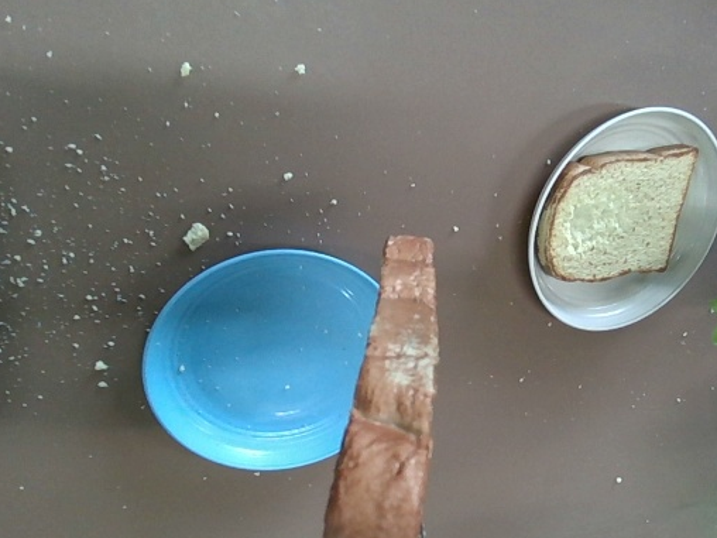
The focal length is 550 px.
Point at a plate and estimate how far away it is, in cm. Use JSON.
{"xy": [594, 307], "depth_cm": 50.9}
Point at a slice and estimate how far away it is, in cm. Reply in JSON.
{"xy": [607, 226], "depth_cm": 45.6}
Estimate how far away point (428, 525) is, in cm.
59.8
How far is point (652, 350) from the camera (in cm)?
58.5
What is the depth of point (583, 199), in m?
0.431
